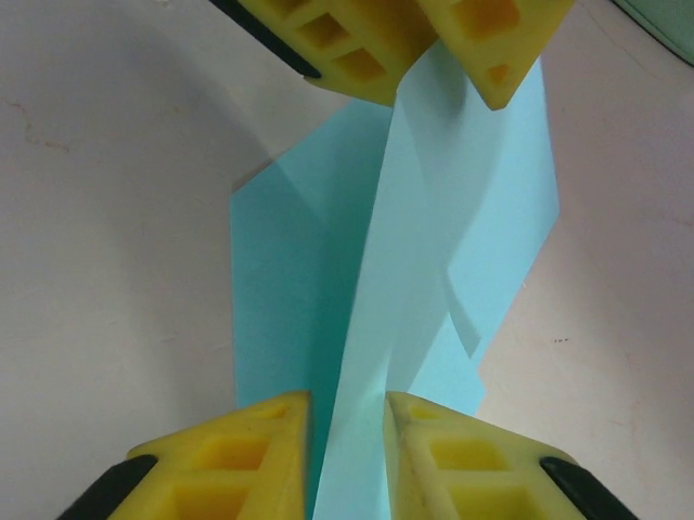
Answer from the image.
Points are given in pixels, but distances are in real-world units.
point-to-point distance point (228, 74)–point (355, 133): 5.2 cm
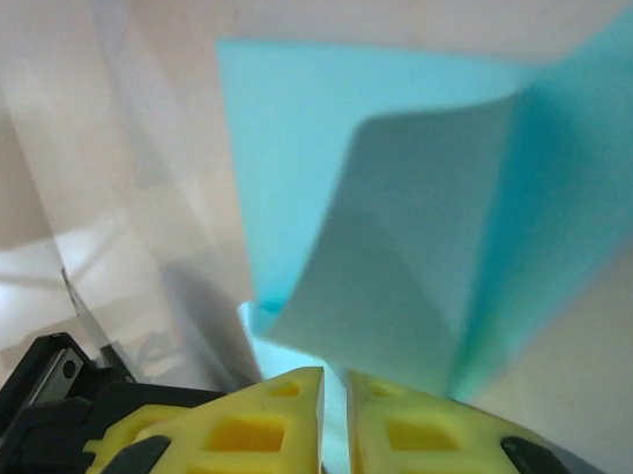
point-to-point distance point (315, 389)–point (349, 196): 3.5 cm
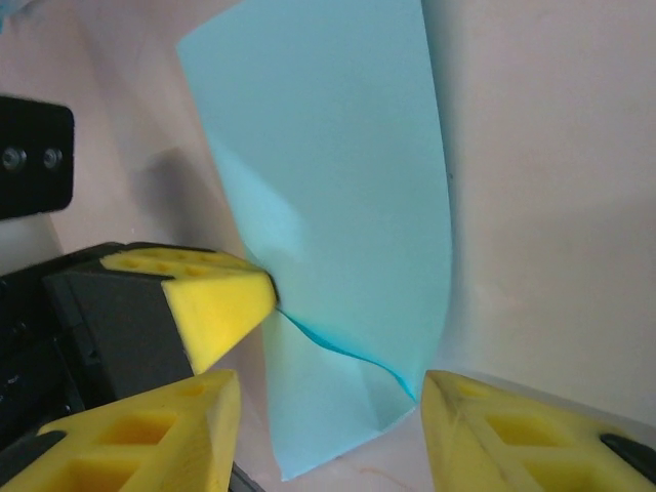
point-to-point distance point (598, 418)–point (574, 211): 4.3 cm
